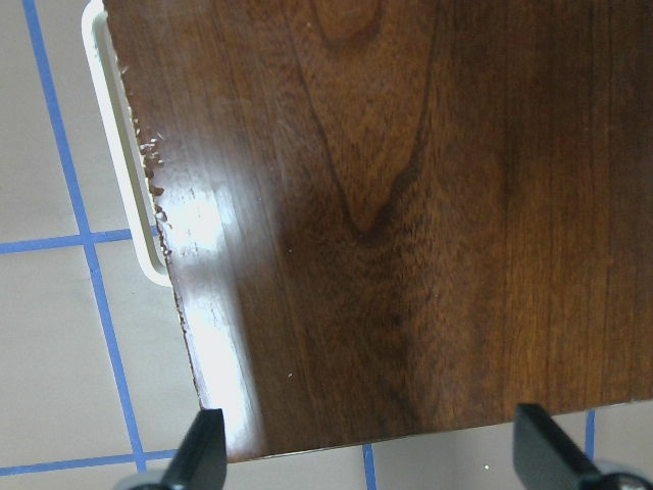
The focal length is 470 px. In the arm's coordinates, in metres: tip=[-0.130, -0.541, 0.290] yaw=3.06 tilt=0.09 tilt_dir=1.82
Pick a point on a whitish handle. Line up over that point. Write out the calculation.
Whitish handle: at (123, 152)
Spot straight below the gripper: (349, 326)
Gap right in the image ≈ -0.127 m
Gap up in the image ≈ 0.090 m
Image right, in the arm's axes = (cos(yaw), sin(yaw)) = (cos(3.06), sin(3.06)) = (-0.997, 0.082)
Image up, in the arm's axes = (-sin(yaw), cos(yaw)) = (-0.082, -0.997)
Move = gap right * image right + gap up * image up = -0.127 * (-0.997, 0.082) + 0.090 * (-0.082, -0.997) = (0.119, -0.100) m
Target = tip + move = (-0.130, -0.541) + (0.119, -0.100) = (-0.011, -0.641) m
Distance to move = sqrt(0.119^2 + (-0.100)^2) = 0.155 m
Already lined up (within 0.02 m)? 0.155 >= 0.02, so no
